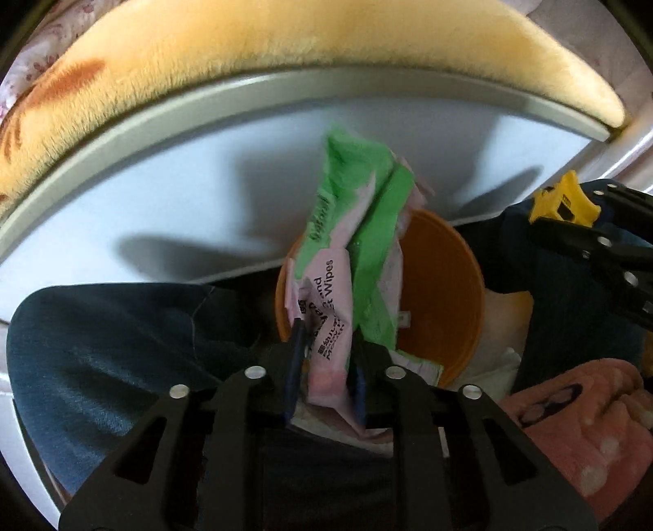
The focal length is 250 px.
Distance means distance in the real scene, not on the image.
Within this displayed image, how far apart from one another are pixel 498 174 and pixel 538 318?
221 mm

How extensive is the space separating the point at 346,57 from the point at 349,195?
2.97 inches

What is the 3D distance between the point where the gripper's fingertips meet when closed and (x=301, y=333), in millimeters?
37

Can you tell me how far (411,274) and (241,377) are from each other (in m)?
0.38

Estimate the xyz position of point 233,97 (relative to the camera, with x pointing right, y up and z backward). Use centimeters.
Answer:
(-5.1, 9.2, -10.7)

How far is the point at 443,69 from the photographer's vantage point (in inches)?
4.17

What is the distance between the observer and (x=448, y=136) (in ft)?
0.69

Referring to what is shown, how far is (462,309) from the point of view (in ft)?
0.93

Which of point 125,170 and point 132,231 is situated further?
point 132,231

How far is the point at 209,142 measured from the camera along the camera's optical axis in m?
0.16

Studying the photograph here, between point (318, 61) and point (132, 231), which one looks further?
point (132, 231)

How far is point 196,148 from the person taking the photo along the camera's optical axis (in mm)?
156

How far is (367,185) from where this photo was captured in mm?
110

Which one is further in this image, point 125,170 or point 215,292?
point 215,292

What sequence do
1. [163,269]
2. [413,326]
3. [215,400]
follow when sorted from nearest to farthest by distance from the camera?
[215,400] → [163,269] → [413,326]

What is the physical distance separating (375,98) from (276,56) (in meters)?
0.10

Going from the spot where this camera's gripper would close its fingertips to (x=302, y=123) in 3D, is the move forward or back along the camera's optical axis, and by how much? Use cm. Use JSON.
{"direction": "forward", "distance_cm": 3.7}

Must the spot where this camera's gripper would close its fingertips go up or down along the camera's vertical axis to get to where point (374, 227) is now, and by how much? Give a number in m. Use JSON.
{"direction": "up", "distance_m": 0.052}

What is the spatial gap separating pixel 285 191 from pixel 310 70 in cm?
15.7

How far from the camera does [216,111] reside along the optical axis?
0.11 meters

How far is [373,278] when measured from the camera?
4.34 inches

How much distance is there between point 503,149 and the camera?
0.777 feet

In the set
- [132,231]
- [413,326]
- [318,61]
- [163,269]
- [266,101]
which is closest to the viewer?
[318,61]

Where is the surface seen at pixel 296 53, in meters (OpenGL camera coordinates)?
(-0.015, 0.101, -0.086)

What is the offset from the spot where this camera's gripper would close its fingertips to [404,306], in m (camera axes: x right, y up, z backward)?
(0.142, -0.040, -0.315)

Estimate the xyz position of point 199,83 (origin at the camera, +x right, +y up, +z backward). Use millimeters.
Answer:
(-63, 90, -87)

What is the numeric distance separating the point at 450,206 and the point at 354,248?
0.35 metres
